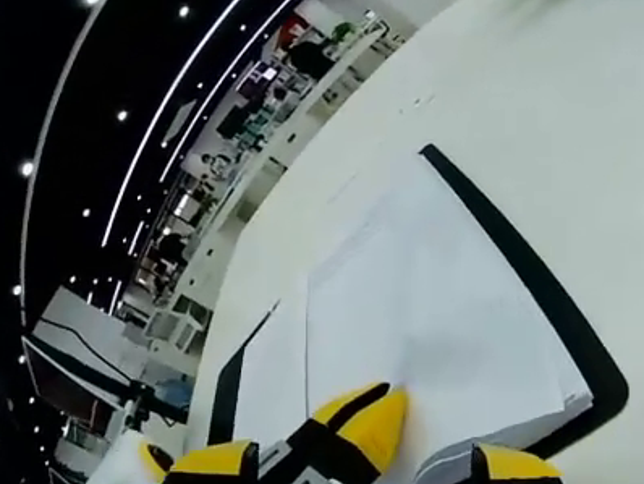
Operator: Estimate how far from the lens point <403, 148> is.
Robot: 408 mm
Operator: Identify whichever of point <330, 144> and point <358, 439> lies farther from the camera.
Robot: point <330, 144>
Operator: Camera distance of point <348, 25>?
Robot: 4583 mm
Operator: what is distance of point <350, 335> to the camera
Robot: 257 mm
Operator: how far is it point <403, 148> to point <330, 144>
Robot: 412 mm
Operator: depth from camera for point <178, 172>
Robot: 5835 mm
